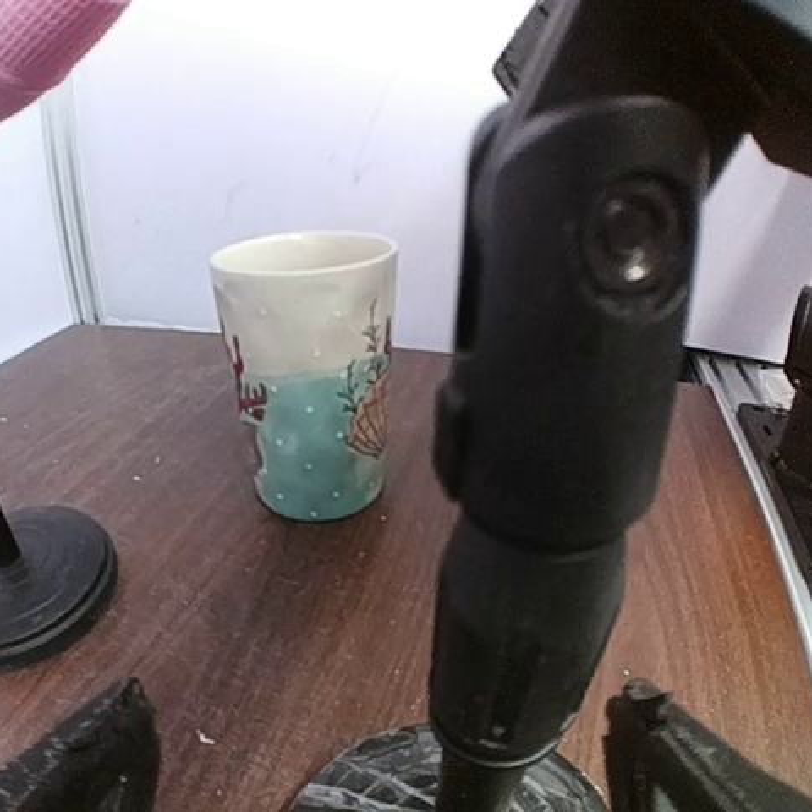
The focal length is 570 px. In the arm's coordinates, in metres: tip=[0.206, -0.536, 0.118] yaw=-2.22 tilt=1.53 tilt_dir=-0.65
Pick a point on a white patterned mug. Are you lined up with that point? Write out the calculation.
White patterned mug: pixel (303, 300)
Where the gripper would land, going straight down: below the picture
Gap right in the picture ≈ -0.032 m
Gap up in the picture ≈ 0.171 m
Picture right, in the arm's axes = (cos(yaw), sin(yaw)) = (cos(-2.22), sin(-2.22)) = (-0.605, -0.797)
Picture up, in the arm's axes = (-sin(yaw), cos(yaw)) = (0.797, -0.605)
Move = gap right × picture right + gap up × picture up = -0.032 × (-0.605, -0.797) + 0.171 × (0.797, -0.605) = (0.156, -0.078) m
Goal = tip + move = (0.206, -0.536) + (0.156, -0.078) = (0.362, -0.614) m
Distance to move = √(0.156² + (-0.078)²) = 0.174 m
Lined up (within 0.02 m)? 0.174 ≥ 0.02, so no
